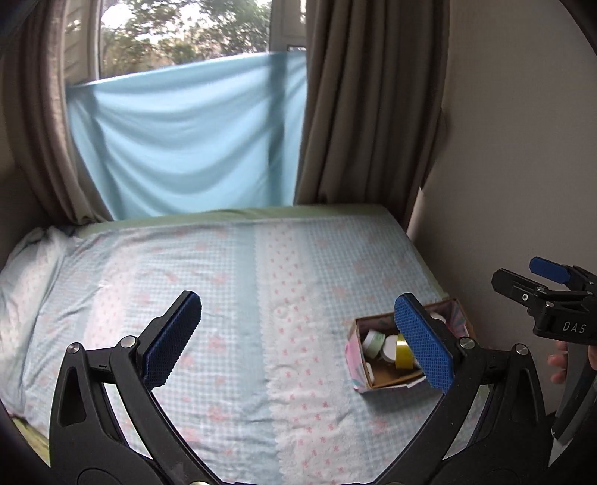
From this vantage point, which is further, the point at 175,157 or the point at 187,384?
the point at 175,157

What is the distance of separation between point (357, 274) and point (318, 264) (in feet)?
0.403

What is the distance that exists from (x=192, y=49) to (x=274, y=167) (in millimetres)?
648

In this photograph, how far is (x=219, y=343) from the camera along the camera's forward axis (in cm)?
48.3

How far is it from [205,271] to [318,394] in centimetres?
46.0

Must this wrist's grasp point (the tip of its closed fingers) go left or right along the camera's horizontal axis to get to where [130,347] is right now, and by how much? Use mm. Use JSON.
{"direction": "left", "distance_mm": 61}

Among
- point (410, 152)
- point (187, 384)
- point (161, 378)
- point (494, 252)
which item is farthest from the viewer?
point (410, 152)

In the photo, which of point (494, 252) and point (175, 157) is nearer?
point (494, 252)

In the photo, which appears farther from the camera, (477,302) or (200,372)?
(477,302)

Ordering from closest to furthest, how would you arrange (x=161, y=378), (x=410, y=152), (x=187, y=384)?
(x=161, y=378) < (x=187, y=384) < (x=410, y=152)

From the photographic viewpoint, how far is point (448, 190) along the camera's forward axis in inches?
29.39

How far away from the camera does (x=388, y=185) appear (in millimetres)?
951

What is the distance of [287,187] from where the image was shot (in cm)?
105.0

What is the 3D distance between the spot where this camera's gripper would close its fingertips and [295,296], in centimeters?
49.0

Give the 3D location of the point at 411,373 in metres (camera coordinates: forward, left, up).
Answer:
(0.427, -0.272, -0.340)

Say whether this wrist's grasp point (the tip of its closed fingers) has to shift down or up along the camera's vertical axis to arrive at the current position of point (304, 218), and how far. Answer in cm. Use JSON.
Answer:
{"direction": "up", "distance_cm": 8.3}

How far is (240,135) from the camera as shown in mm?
854

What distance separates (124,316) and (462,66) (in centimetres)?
135.9

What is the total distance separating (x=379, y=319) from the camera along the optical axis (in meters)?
0.465

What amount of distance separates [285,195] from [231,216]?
0.326 meters

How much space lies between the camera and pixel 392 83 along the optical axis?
645 mm

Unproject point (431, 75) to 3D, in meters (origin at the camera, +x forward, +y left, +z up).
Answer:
(0.587, -0.482, 0.566)

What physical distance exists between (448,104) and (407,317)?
923 mm

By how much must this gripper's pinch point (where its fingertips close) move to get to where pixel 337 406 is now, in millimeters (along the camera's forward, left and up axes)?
(249, -84, -335)

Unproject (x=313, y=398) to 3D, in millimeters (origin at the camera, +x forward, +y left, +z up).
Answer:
(395, -33, -353)

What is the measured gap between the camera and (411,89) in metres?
0.652

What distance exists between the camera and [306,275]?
65.6 centimetres
